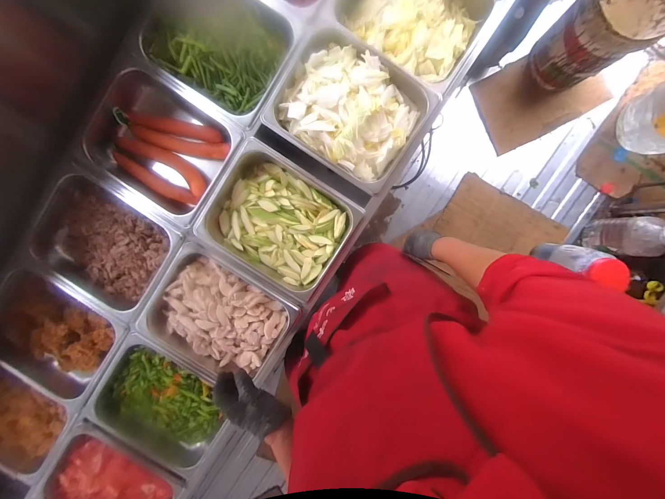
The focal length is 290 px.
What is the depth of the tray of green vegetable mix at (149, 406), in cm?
73.3
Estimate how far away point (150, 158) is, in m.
0.644
